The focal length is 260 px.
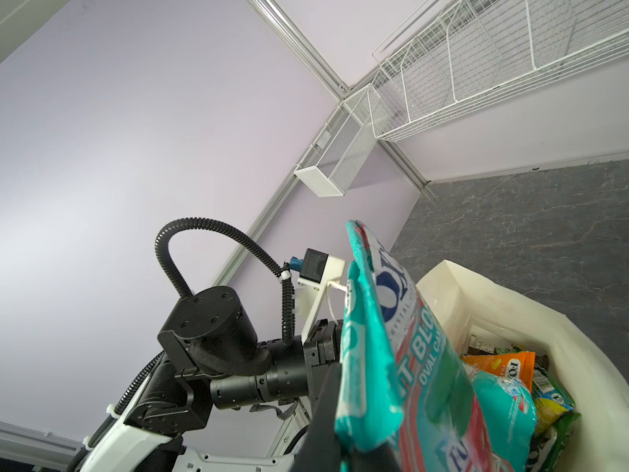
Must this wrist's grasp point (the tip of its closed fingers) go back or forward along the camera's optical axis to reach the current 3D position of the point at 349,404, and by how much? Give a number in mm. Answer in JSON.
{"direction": "back", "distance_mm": 29}

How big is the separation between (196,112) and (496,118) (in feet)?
2.34

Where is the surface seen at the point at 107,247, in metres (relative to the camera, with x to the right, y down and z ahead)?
(-0.441, 0.022, 0.630)

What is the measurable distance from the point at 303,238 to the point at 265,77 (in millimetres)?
421

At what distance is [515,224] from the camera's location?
0.53m

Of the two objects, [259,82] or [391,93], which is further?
[259,82]

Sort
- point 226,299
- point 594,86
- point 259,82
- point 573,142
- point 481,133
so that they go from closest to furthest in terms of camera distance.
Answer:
point 226,299 → point 594,86 → point 573,142 → point 481,133 → point 259,82

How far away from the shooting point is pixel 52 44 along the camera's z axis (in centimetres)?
57.8

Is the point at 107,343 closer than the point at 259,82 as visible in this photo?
Yes

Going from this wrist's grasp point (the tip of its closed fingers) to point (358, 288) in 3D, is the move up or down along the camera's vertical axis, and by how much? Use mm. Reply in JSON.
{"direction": "up", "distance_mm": 29}

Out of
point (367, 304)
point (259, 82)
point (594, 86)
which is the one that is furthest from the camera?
point (259, 82)

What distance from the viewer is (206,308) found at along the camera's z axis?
259 mm

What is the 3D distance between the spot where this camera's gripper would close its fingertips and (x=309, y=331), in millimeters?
190

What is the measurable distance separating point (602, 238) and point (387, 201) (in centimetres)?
55.6

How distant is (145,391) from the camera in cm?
29.5

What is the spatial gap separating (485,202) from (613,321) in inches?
14.03

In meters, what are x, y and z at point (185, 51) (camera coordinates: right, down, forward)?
(-0.300, -0.409, 0.651)

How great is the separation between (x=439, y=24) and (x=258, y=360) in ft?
1.93

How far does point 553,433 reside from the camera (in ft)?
0.84

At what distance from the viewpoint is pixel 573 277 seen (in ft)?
1.31

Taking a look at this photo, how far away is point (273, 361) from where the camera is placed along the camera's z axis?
281 millimetres

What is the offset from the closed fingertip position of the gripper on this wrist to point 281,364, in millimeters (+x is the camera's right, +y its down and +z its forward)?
(-41, 73, 182)

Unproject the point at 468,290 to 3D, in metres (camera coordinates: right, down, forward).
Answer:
(0.177, 0.059, 0.286)

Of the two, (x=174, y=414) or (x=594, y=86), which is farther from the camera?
(x=594, y=86)

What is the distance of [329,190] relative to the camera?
0.67 metres

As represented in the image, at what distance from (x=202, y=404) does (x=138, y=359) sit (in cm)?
48.2

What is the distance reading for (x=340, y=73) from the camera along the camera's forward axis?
2.425 ft
